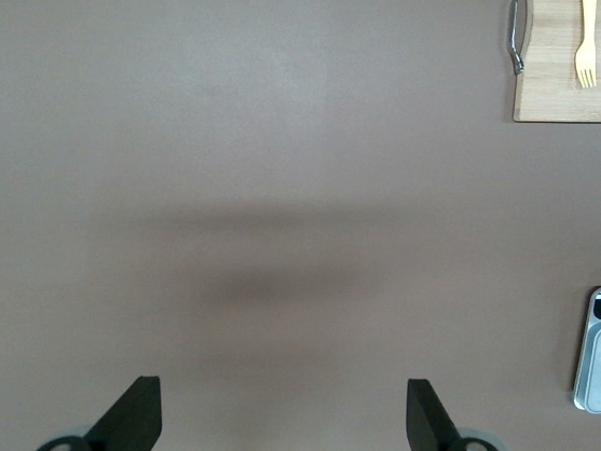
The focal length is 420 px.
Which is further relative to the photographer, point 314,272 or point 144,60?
point 314,272

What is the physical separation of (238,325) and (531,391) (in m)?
0.470

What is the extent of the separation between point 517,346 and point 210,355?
46.0 cm

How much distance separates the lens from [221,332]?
1.945 ft

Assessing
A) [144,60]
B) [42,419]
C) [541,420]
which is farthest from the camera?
[541,420]

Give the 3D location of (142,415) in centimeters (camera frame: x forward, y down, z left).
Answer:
(13.6, 6.2, 5.1)

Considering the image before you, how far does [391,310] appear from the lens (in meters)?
0.600

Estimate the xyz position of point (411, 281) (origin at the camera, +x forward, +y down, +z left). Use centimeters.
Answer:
(59.2, 8.0, -15.9)

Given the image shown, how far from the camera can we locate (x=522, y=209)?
1.900 ft

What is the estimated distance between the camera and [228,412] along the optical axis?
2.036 feet

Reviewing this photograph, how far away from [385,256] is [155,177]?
12.81 inches

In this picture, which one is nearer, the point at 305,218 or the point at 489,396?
the point at 305,218

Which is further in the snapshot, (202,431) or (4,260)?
(202,431)

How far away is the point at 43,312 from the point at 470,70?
65.6 cm

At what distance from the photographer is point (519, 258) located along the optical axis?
0.594m

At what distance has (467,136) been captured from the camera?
55.4 cm

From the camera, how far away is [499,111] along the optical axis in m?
0.549

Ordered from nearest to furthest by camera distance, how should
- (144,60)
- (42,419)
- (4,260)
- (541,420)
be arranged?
(144,60) → (4,260) → (42,419) → (541,420)

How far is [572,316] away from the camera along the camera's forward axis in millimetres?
619

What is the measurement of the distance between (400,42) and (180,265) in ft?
1.341

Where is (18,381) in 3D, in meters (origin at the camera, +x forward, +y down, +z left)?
(0.592, 0.220, 0.397)

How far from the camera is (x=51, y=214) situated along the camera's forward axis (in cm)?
54.7

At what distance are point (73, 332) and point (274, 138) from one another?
385mm
